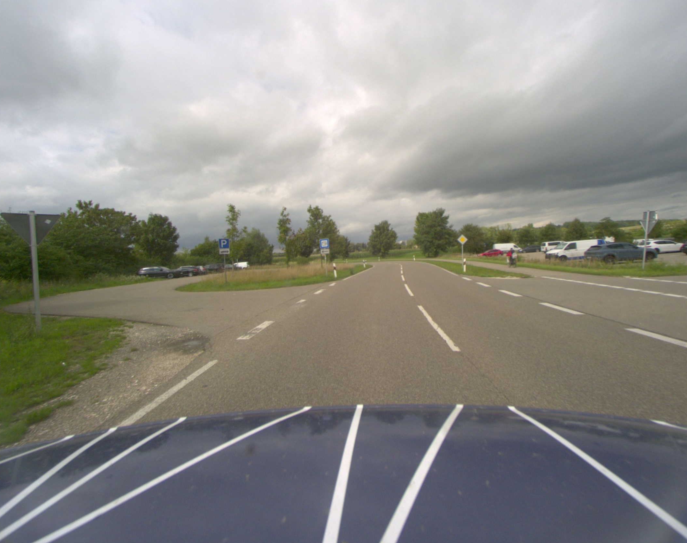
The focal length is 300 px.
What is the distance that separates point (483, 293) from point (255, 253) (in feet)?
231

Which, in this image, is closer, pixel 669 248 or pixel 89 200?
pixel 669 248

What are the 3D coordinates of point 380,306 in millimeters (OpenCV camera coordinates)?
(1220, 1084, 9373)

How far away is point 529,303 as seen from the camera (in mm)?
9128

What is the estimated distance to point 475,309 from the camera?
832cm

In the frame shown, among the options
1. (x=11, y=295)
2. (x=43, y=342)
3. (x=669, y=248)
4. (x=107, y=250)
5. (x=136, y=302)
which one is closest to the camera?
(x=43, y=342)

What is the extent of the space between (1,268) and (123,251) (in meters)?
20.5

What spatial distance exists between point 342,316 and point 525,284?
10.6m

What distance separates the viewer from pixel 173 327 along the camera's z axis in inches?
303

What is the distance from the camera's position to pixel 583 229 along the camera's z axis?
66.0 meters

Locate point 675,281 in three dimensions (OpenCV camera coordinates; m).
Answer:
(14.44, 0.43, 11.94)

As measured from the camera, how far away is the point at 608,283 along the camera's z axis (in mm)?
12688

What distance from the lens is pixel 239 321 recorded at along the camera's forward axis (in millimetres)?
7852

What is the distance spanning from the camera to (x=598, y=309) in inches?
303

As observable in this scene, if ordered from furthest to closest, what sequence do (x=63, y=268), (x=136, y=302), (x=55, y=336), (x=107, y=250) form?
1. (x=107, y=250)
2. (x=63, y=268)
3. (x=136, y=302)
4. (x=55, y=336)

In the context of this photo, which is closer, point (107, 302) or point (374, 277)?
point (107, 302)

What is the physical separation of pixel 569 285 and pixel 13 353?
57.2 feet

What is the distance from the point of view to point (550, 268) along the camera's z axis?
21.5 meters

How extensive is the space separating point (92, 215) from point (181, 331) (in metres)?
40.2

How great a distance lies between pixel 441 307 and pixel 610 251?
20.5m

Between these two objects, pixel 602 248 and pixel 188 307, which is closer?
pixel 188 307

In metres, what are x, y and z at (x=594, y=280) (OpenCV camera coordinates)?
(12.46, 0.45, 13.89)

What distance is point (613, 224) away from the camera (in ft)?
129
